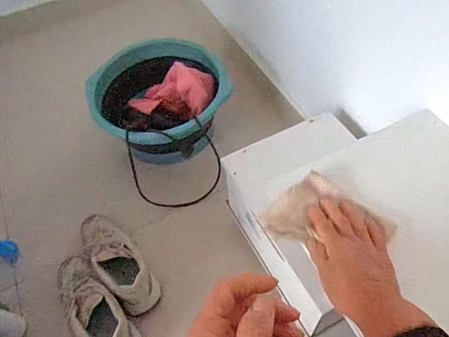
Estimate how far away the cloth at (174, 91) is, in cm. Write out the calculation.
Edge pixels: (129, 100), (212, 100)
True span across the view ≈ 22.0 cm
Span in the image = 212 − 129 = 83 px
Focal length ≈ 390 px
Depth = focal length × true span ÷ span in the image = 390 × 22.0 ÷ 83 = 103.4 cm
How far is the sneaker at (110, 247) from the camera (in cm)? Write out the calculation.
Edge pixels: (90, 215), (147, 312)
True span across the view ≈ 24.4 cm
Span in the image = √((147 − 90)² + (312 − 215)²) = 113 px
Depth = focal length × true span ÷ span in the image = 390 × 24.4 ÷ 113 = 84.2 cm
